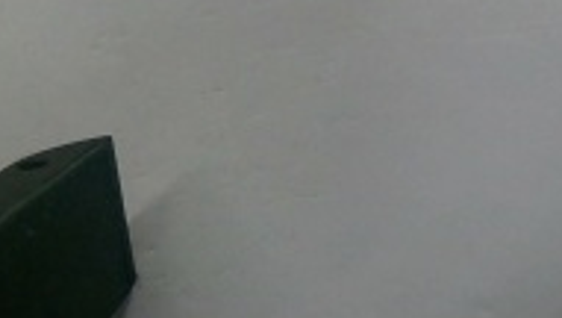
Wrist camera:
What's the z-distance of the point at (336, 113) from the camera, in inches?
4.3 inches, roughly.

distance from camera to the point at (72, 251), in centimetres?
Approximately 7.9 centimetres.

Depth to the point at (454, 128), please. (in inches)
I'd say 4.1 inches.

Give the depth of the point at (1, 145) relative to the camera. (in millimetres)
The depth is 115 millimetres.

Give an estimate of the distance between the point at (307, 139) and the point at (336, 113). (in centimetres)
0.7 centimetres or so.

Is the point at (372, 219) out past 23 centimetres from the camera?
no

